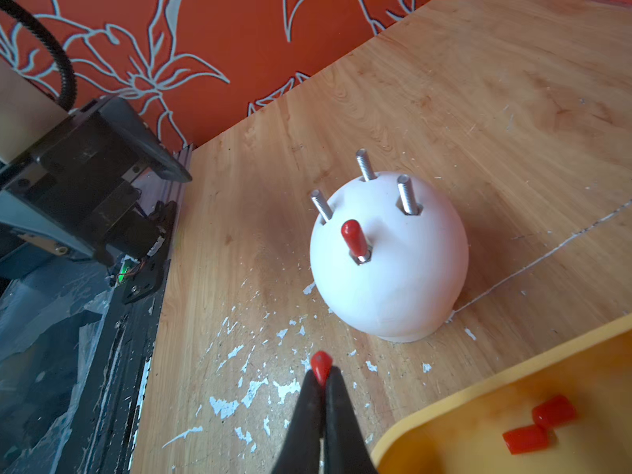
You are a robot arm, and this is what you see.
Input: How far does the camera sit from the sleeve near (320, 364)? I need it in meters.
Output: 0.092m.
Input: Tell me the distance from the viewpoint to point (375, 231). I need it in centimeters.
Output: 16.0cm.
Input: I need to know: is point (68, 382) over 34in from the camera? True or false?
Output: False.
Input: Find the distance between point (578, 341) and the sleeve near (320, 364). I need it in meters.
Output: 0.137m.
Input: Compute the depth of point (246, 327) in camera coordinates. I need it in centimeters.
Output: 31.3cm.
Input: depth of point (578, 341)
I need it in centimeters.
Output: 13.1cm.
